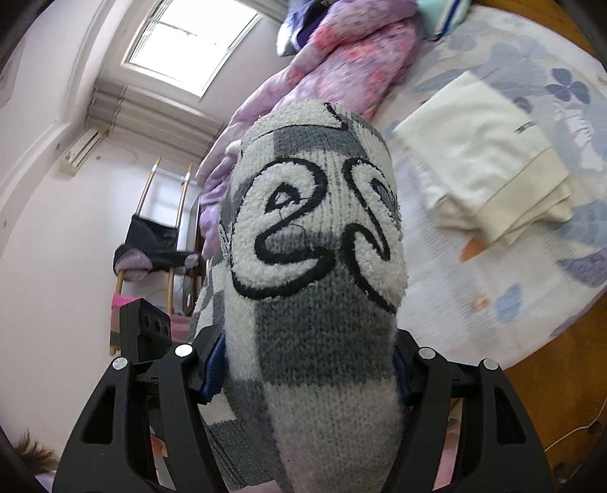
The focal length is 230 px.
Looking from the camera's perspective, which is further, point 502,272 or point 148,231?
point 148,231

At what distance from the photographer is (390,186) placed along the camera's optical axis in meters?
0.099

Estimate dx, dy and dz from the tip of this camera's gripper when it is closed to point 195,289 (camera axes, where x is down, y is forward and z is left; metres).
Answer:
(0.336, 1.783, 0.947)

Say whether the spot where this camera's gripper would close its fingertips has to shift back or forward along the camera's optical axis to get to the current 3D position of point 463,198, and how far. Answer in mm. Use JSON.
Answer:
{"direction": "forward", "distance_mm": 185}

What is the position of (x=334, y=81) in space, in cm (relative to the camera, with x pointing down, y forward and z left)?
(-50.5, 58.6, -9.6)

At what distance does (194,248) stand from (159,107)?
2209 mm

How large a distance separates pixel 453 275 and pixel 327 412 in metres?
0.396

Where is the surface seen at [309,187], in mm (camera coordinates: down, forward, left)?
(-22, 84, -2)

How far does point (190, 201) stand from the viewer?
2690 millimetres

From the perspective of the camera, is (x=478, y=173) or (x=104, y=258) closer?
(x=478, y=173)

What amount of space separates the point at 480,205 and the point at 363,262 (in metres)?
0.345

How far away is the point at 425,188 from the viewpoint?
368mm

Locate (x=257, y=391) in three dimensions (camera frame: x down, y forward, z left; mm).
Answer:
(51, 72, 16)

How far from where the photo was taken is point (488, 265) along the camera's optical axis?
316 millimetres

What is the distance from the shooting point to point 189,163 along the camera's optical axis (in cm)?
318.3

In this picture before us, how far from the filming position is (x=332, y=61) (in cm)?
57.2

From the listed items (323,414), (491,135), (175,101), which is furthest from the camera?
(175,101)

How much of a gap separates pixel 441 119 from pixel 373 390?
433mm

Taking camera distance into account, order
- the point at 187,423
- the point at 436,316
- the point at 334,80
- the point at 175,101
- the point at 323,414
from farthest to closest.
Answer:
the point at 175,101 → the point at 334,80 → the point at 436,316 → the point at 323,414 → the point at 187,423

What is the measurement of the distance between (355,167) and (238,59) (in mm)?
3473

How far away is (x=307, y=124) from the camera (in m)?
0.098

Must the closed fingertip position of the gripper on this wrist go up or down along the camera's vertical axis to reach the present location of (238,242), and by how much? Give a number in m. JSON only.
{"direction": "up", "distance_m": 0.038}

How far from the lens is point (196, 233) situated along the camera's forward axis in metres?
2.254

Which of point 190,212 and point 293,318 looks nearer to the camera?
point 293,318

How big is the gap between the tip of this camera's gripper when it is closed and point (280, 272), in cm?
6.0

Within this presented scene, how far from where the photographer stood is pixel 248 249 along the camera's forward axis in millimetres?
84

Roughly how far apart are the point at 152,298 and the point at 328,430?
2247 millimetres
